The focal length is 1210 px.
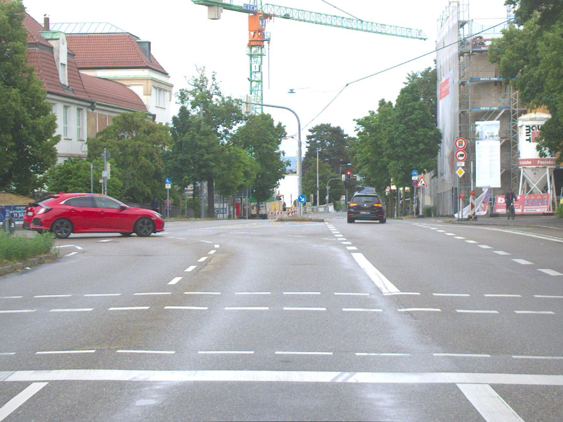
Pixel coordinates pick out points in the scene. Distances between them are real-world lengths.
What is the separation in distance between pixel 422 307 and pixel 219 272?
6.57 m

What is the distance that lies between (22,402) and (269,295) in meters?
8.36

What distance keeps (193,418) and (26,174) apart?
205 feet

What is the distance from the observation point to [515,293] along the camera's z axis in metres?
17.4

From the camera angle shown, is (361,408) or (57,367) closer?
(361,408)

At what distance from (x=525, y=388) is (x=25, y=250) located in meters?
16.0

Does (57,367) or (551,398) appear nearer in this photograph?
(551,398)

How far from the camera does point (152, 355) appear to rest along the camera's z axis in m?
10.7

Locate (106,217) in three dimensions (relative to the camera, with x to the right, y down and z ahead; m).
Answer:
(-5.50, 0.22, 37.81)

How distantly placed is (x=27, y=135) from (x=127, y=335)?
2326 inches

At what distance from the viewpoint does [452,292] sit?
17.3 meters

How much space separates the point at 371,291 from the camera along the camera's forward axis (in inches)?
680

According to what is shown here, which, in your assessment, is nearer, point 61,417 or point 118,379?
point 61,417

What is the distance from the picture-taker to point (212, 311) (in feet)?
47.5

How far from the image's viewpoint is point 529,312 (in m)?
14.6

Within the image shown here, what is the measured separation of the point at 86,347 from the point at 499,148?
2744 inches

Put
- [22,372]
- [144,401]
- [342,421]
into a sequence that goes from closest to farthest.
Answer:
1. [342,421]
2. [144,401]
3. [22,372]

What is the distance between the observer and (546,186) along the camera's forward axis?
256ft

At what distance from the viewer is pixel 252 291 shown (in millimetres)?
17232

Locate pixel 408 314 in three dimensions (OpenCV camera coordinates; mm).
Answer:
(1497, 1214, 14184)

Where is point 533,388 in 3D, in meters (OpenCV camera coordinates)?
(1.91, 1.34, 9.12)

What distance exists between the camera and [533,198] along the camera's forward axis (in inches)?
3038

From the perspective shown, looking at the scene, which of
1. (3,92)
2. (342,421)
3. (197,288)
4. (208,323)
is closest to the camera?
(342,421)
